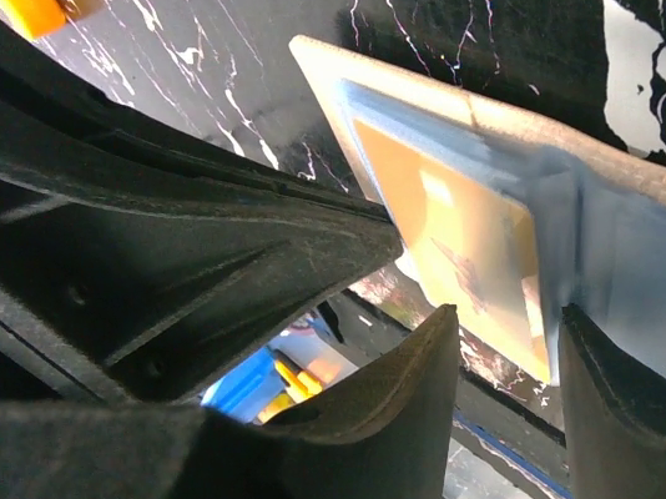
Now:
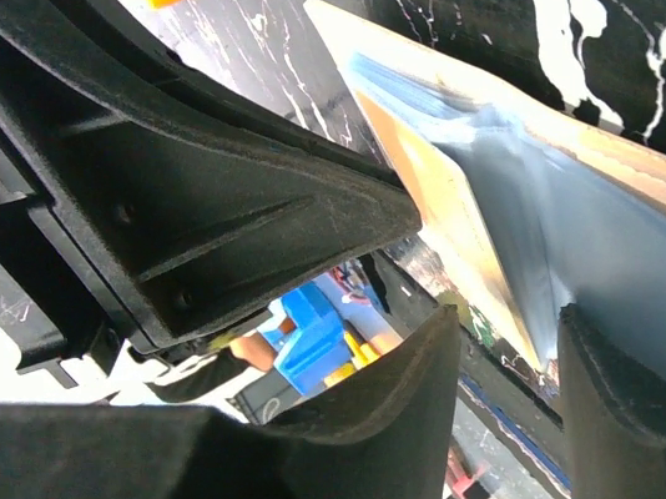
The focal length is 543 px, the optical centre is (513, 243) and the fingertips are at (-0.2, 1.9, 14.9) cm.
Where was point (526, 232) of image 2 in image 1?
[576, 263]
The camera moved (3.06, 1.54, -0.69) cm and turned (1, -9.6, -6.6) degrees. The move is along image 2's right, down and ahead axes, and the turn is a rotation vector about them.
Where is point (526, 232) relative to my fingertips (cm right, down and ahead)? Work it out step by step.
In image 1: (576, 263)
Lens distortion: small
Without the rotation = (576, 263) rotated by (-1, 9.6, 6.6) degrees = (667, 286)
Parallax in x = 667 - 526 = 141 px
Pixels from centre = 667 - 513 = 154 px
Depth = (focal length × move right - pixels from centre × move ahead) / parallax = (543 × 3.06 - 154 × (-0.69)) / 141 = (1661.58 - (-106.26)) / 141 = 1767.84 / 141 = 12.5 cm
Right of the camera = (x - centre x) × depth / focal length = (526 - 513) × 12.5 / 543 = 0.3 cm
Down from the camera = (y - centre y) × depth / focal length = (232 - 243) × 12.5 / 543 = -0.3 cm
From the fingertips = (right, down, depth) - fingertips = (0.3, -0.3, 12.5) - (-0.2, 1.9, 14.9) = (0.5, -2.2, -2.4) cm
Would the fingertips close on that exact spot? no
